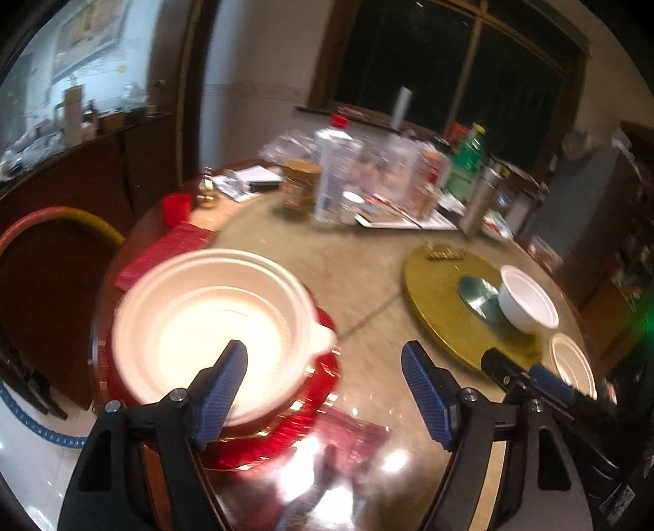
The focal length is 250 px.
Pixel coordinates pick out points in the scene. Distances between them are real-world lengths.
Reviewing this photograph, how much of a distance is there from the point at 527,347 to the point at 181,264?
1.653 ft

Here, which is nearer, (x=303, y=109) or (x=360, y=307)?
(x=360, y=307)

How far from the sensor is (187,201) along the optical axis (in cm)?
38.3

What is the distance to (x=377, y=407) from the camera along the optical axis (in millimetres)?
236

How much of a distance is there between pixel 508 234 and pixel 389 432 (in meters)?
0.74

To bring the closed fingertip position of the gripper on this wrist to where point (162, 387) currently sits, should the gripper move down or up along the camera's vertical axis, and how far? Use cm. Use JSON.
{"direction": "down", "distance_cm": 3.9}

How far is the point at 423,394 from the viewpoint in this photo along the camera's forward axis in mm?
86

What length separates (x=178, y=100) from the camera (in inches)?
38.36

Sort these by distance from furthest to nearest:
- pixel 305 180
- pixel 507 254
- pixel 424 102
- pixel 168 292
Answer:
1. pixel 424 102
2. pixel 507 254
3. pixel 305 180
4. pixel 168 292

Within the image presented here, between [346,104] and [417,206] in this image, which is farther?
[346,104]

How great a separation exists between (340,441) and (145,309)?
0.20 metres

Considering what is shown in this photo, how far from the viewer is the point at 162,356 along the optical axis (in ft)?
0.50

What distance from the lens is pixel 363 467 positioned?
0.18 meters

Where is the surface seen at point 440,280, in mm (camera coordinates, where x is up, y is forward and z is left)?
(-7, 394, -196)

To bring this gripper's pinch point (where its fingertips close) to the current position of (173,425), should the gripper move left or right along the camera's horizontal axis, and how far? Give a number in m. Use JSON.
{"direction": "left", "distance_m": 0.045}

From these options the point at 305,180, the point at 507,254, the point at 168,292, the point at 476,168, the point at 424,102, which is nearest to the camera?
the point at 168,292

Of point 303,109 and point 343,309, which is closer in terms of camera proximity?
point 343,309

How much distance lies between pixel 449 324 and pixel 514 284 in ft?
0.65

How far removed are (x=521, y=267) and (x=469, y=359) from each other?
0.51m

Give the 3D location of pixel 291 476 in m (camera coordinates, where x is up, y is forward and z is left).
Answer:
(-0.171, 0.164, 0.028)

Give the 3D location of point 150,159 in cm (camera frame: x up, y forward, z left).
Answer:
(60.5, 96.8, 90.1)

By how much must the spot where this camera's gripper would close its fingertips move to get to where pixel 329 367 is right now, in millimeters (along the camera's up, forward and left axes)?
(-33, 49, -4)

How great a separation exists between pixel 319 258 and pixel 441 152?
417 mm

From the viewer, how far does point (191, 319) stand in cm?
18.7

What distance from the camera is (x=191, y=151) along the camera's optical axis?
133.6 cm

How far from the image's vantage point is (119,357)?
11.3cm

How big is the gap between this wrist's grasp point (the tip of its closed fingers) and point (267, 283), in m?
0.09
